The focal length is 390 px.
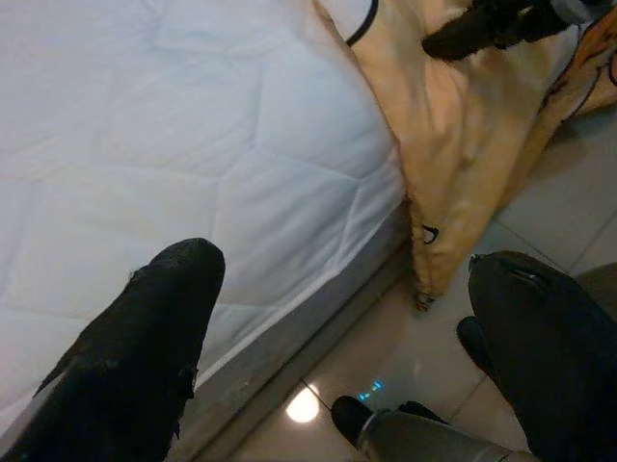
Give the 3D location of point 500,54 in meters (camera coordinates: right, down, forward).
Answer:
(0.168, -0.158, 0.349)

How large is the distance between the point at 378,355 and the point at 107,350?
2.580 ft

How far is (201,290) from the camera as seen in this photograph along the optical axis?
86 millimetres

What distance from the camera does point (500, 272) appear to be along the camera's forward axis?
0.087 meters

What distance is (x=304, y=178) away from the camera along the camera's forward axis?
1.006ft

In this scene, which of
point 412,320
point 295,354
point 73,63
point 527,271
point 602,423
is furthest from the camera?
point 412,320

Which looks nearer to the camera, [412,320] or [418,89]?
[418,89]

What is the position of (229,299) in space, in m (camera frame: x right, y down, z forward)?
(-0.061, 0.050, 0.295)

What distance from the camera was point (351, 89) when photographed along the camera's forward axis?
1.063 ft

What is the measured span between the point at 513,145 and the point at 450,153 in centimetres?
10.2

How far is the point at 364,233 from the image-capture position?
1.170 ft

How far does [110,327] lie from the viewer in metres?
0.064

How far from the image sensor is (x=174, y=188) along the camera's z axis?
0.281 metres

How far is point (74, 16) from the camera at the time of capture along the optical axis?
0.341m

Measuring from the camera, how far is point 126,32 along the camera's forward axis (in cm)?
33.1

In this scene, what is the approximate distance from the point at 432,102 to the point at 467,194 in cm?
12.8

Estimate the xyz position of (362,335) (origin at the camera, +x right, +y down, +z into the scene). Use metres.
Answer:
(0.105, 0.211, 0.809)

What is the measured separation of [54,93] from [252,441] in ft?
2.149

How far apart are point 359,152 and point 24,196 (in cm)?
24.9

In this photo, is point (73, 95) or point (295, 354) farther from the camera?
point (295, 354)

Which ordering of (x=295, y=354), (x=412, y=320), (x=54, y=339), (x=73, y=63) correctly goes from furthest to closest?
1. (x=412, y=320)
2. (x=295, y=354)
3. (x=73, y=63)
4. (x=54, y=339)

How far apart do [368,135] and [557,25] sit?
15.0 centimetres

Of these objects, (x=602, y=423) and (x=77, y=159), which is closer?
(x=602, y=423)
